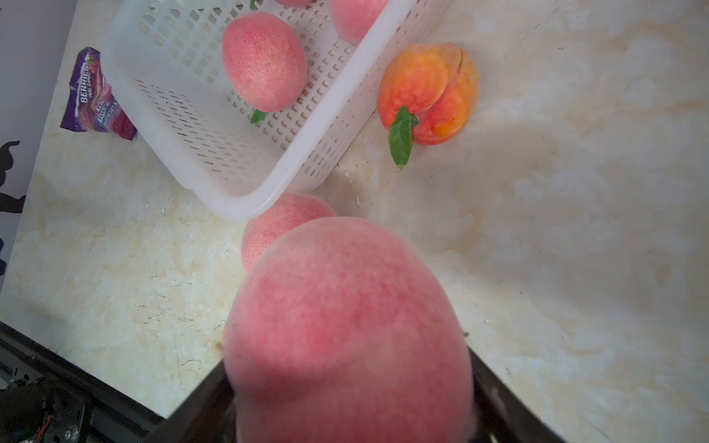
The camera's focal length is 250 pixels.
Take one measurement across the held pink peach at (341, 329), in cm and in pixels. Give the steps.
Actual size ~ 7.1 cm
Opposite edges: (225, 329), (462, 329)
Apparent size = 462 - 225 = 237 px
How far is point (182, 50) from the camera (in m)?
0.28
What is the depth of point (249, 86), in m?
0.23
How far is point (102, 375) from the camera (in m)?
0.33
